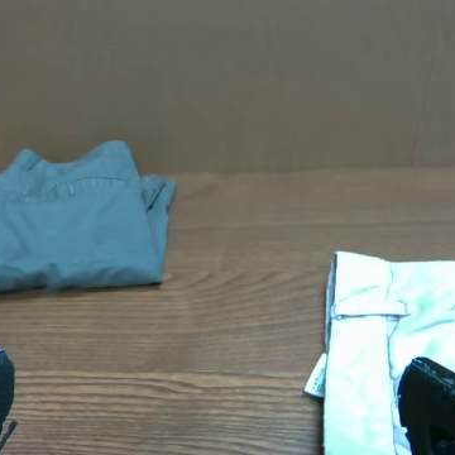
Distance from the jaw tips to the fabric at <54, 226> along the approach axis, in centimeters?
Roughly 32.2cm ahead of the tips.

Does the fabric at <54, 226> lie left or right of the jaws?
I'm going with left.

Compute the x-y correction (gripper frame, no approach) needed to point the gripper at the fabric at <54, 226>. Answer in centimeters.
Move the gripper 16.5cm to the left and 11.9cm down.

